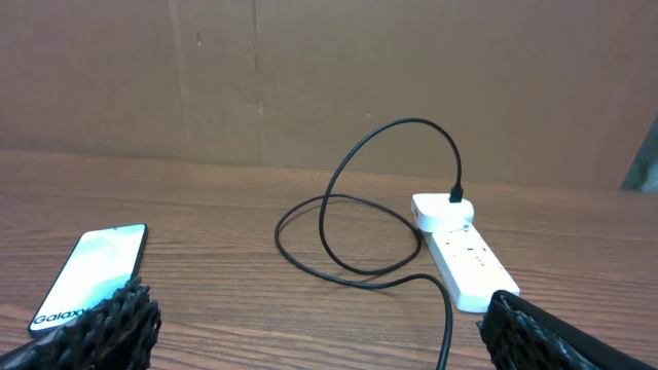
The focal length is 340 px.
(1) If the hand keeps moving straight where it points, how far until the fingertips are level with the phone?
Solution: Around 21.8 cm forward.
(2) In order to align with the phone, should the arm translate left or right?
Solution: Left, judging by the image.
